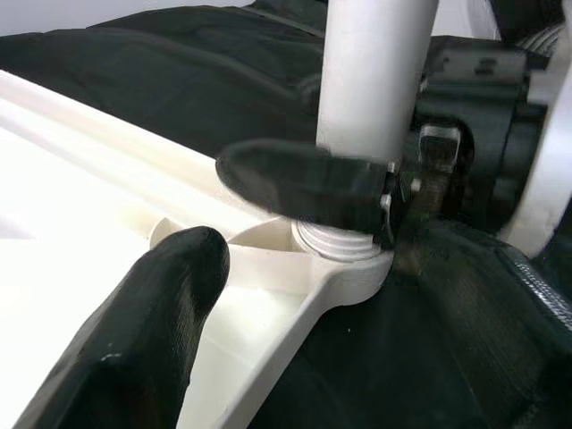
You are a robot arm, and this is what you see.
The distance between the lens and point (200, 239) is 8.8 cm.
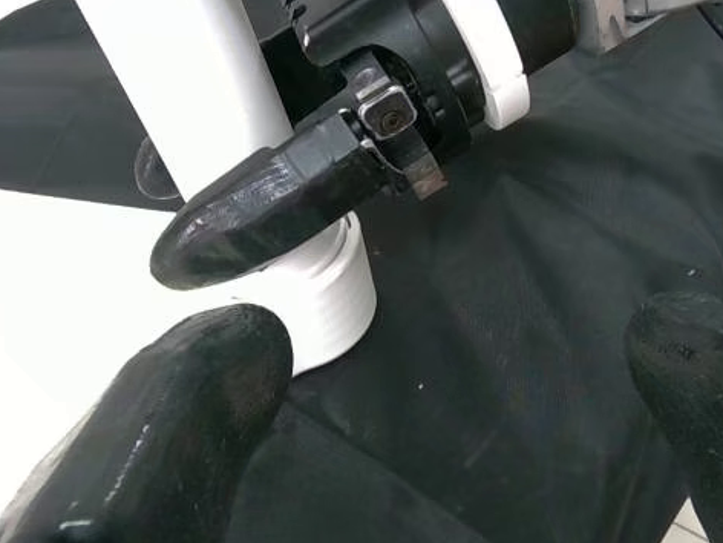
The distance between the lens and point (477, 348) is 22.6 cm.
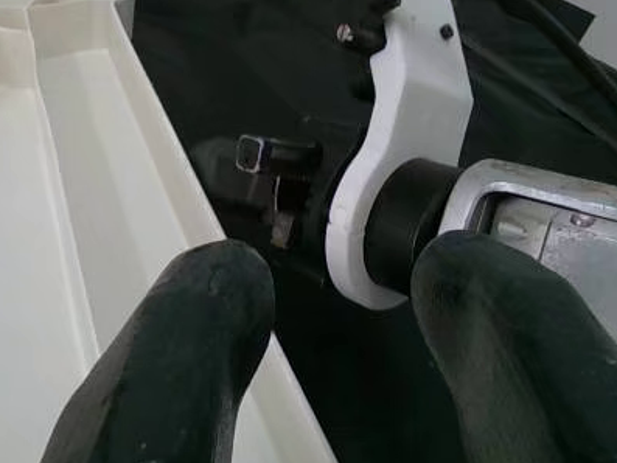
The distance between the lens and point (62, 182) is 20.9 cm.
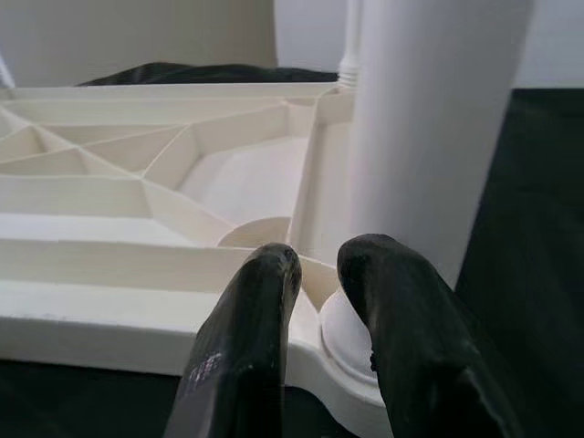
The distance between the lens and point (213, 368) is 6.0 cm.
